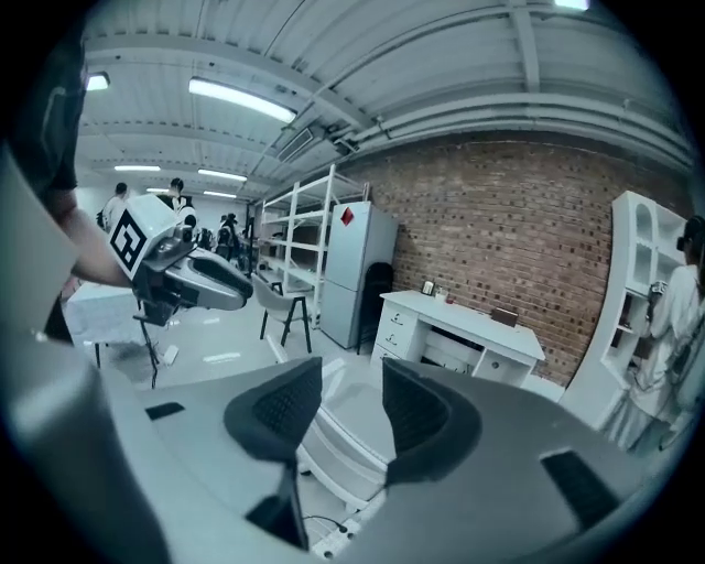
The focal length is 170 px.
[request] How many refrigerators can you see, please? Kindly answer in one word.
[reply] One
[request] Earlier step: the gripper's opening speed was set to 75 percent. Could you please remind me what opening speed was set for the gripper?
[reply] 75 percent
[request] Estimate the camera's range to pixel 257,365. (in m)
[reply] 1.21
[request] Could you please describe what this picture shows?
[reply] A fisheye view past a gripper's jaws shows a bright indoor space with a brick wall, furniture, a fridge and several people.
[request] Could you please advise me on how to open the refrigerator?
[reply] Pull one door gently by its edge, keeping the space in front clear.
